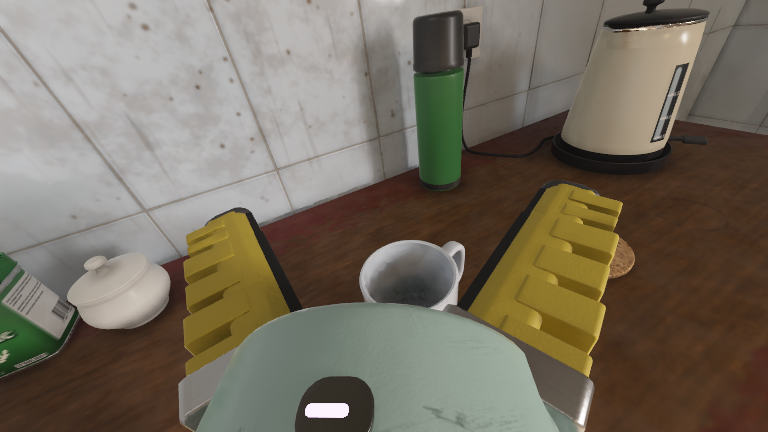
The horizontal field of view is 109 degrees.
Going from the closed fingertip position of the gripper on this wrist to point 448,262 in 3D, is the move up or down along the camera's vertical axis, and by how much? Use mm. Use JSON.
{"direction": "down", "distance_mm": 35}

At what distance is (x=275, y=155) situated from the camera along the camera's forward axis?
472 mm

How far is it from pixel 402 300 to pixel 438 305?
0.353ft

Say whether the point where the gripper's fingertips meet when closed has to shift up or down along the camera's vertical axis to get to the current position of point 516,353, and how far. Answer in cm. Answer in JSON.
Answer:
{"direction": "down", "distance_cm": 2.0}

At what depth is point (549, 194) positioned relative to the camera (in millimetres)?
93

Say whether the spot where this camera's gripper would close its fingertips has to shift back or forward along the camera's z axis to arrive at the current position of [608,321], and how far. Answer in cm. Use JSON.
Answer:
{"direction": "forward", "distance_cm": 15.6}

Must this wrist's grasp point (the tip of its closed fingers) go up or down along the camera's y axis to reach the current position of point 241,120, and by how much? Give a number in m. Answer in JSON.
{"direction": "up", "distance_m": 0.151}

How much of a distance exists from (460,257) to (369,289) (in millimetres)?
99

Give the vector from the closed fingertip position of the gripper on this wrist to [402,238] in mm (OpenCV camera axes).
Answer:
(25, 30, 297)

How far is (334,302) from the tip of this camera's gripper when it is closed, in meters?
0.25

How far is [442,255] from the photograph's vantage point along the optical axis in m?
0.23

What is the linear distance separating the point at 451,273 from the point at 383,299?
82mm

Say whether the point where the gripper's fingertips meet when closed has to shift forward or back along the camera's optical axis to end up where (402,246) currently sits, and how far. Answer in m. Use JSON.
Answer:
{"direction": "forward", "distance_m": 0.134}

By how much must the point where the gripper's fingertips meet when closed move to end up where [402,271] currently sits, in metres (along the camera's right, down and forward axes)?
(0.015, 0.051, 0.152)

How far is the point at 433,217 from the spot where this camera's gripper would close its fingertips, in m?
0.34

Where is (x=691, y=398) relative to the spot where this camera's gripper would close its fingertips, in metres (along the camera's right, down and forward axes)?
(0.240, 0.141, 0.099)

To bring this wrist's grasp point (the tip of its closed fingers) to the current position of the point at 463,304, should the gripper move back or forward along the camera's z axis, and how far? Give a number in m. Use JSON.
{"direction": "back", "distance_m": 0.052}

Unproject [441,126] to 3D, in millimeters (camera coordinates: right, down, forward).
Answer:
(90, -140, 431)

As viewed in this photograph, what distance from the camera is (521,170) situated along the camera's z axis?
0.53m

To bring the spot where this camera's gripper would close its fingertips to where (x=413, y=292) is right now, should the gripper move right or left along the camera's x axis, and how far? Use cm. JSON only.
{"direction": "right", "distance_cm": 2.8}
